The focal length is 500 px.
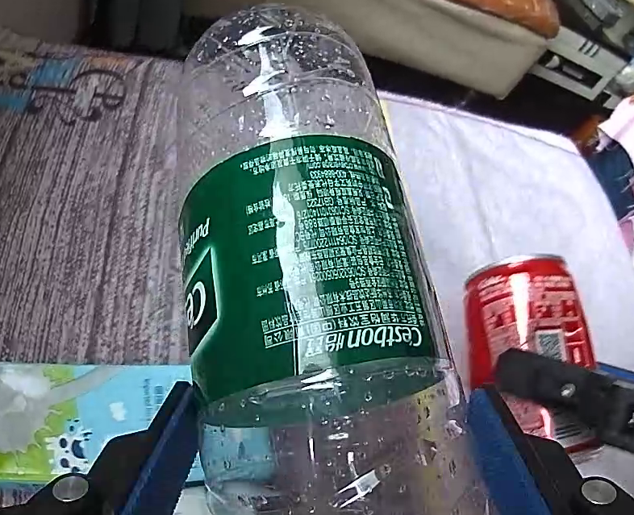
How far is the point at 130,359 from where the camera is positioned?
22.2cm

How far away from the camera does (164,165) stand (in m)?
0.28

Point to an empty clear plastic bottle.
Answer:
(323, 310)

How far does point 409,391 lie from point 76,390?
141 mm

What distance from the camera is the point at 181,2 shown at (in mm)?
872

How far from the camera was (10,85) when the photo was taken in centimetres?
27.6

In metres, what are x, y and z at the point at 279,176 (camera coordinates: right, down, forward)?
(-0.008, -0.018, 0.108)

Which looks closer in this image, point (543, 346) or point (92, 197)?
point (543, 346)

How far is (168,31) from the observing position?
0.91 meters

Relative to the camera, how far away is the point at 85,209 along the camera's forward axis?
25.2 cm

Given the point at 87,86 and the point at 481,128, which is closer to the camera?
the point at 87,86

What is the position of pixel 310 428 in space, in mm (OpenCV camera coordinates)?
(-1, 33, 91)

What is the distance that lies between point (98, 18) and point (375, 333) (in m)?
1.05

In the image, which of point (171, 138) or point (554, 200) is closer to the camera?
point (171, 138)

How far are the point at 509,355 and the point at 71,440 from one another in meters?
0.18

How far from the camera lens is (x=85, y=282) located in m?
0.23

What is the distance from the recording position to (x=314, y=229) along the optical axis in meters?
0.10
